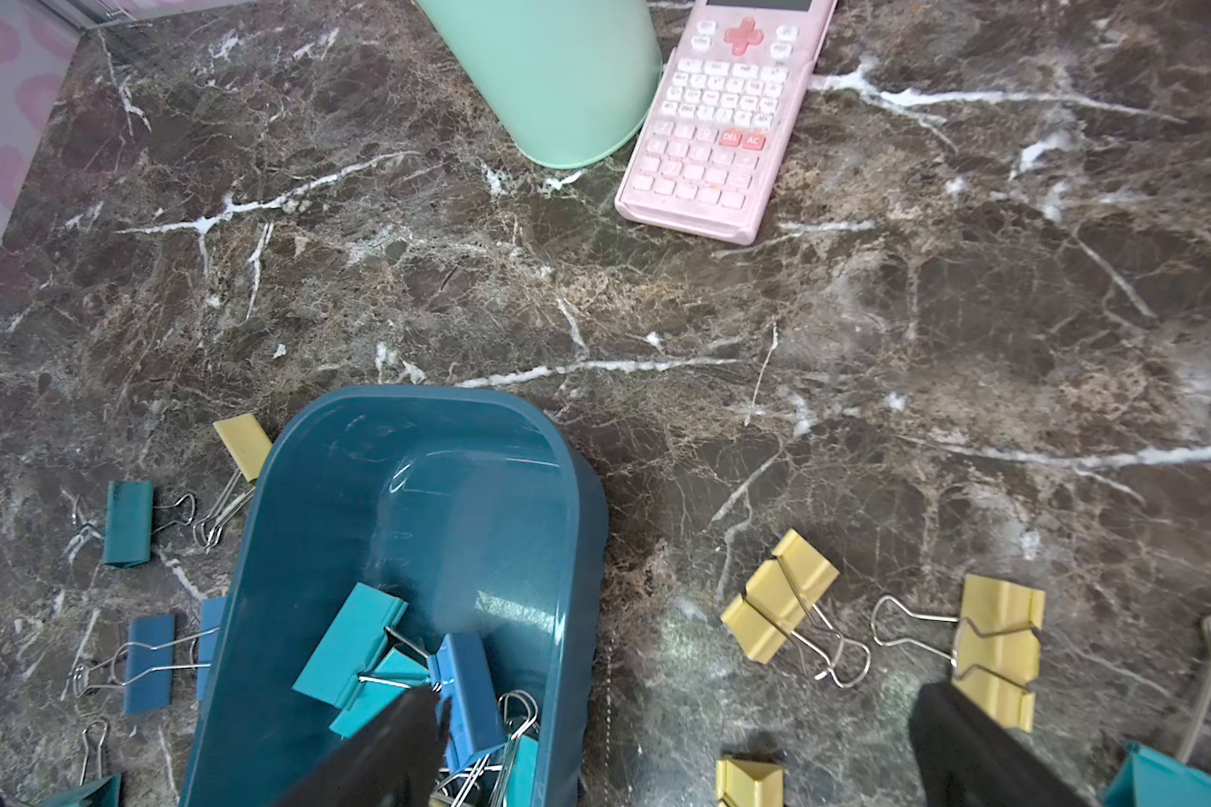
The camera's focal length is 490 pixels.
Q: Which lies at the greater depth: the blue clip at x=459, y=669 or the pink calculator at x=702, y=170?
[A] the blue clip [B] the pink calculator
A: B
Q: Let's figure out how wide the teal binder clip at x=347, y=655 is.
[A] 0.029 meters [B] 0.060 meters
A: A
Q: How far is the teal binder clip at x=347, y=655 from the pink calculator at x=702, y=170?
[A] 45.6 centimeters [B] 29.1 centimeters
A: B
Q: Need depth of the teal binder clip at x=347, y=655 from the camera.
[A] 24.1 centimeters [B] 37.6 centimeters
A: A
